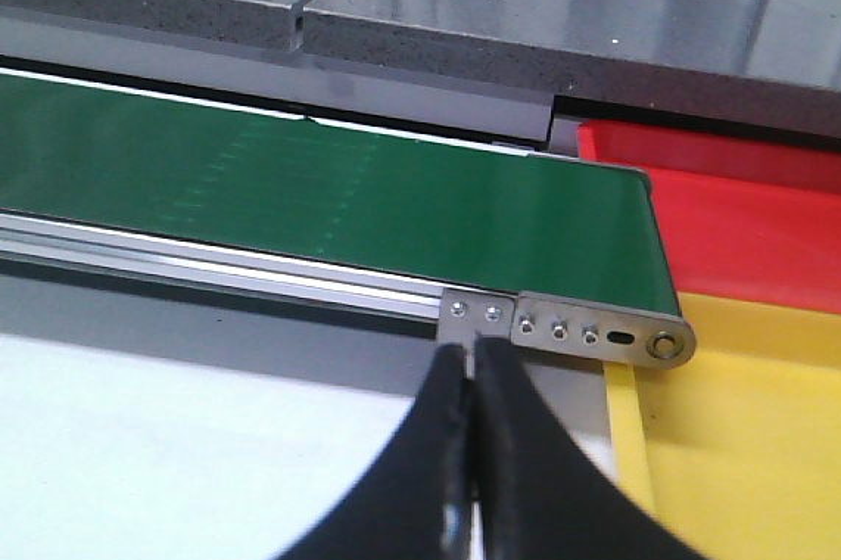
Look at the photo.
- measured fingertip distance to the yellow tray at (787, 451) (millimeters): 291
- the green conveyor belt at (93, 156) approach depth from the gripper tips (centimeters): 27.2
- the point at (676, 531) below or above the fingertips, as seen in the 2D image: below
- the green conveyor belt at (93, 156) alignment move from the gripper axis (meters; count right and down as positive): (-0.203, 0.044)
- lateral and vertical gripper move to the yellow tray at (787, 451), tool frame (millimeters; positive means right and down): (149, 164)
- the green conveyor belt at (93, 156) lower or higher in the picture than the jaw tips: higher
